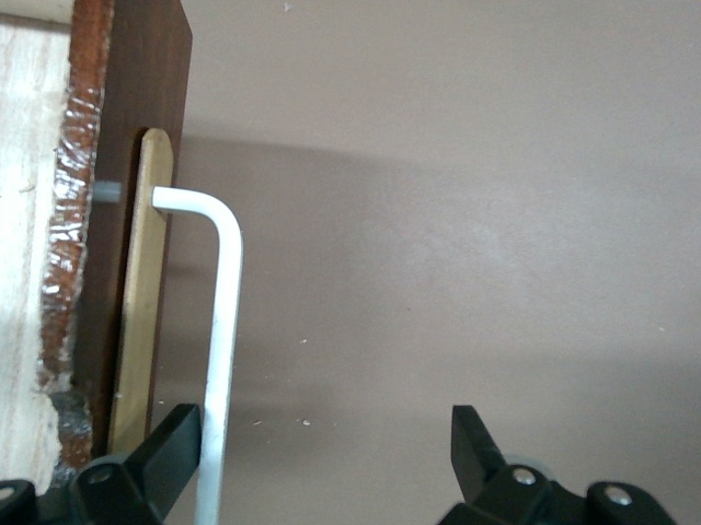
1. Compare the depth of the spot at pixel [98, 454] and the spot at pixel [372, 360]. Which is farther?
The spot at pixel [372, 360]
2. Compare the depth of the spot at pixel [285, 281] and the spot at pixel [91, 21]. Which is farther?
The spot at pixel [285, 281]
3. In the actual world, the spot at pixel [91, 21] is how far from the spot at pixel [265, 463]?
Around 26.2 centimetres
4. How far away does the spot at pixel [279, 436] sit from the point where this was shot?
Around 28.4 centimetres
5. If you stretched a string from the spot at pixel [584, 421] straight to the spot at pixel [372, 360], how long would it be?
Around 16.2 centimetres
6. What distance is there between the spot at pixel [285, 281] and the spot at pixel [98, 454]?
Around 17.6 centimetres
